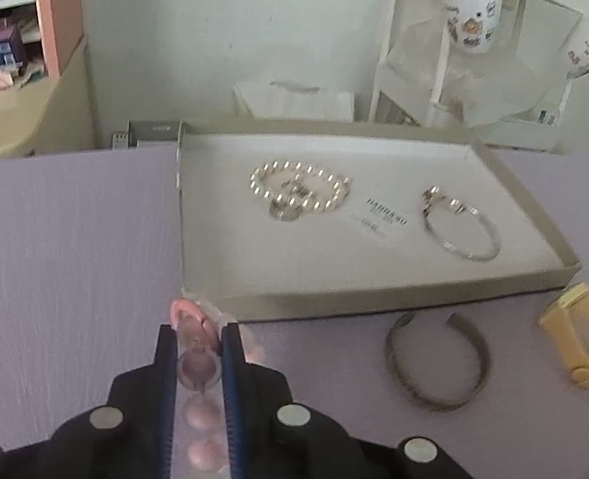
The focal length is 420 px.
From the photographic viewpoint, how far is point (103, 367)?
0.596 ft

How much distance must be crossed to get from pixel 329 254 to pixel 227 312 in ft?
0.293

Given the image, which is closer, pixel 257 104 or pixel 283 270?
pixel 283 270

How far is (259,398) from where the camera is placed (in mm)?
85

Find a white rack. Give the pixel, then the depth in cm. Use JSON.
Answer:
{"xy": [445, 56], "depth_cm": 58.9}

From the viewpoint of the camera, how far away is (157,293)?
22.3 centimetres

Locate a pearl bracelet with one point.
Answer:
[299,187]

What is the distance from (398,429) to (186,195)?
20.3 centimetres

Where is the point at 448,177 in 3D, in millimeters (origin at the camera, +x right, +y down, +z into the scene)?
(147, -56, 371)

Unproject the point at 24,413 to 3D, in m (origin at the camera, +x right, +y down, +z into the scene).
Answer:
(-0.122, 0.084, 0.152)

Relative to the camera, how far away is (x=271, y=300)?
0.208 metres

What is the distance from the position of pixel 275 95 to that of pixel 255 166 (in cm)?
53.0

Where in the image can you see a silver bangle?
(462,224)

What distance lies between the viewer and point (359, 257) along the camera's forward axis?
0.897ft

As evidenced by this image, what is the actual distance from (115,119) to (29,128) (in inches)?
17.81

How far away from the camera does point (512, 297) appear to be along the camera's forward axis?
271mm

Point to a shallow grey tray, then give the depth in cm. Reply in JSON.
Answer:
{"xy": [337, 299], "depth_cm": 21.9}

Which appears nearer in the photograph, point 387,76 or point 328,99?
point 387,76

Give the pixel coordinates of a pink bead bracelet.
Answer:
(199, 414)

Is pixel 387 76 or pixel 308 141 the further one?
pixel 387 76

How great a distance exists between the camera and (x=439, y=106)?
0.633 meters

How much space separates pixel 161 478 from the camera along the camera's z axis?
0.204 feet
